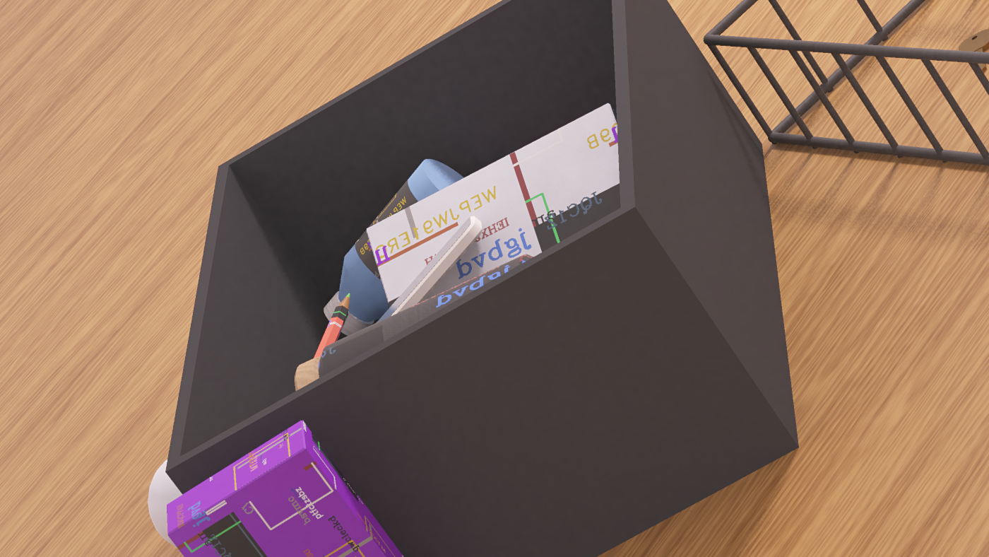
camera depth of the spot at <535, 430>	2.2 metres
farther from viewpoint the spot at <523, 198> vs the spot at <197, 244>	the spot at <197, 244>
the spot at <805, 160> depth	2.5 metres
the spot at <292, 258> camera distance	2.5 metres
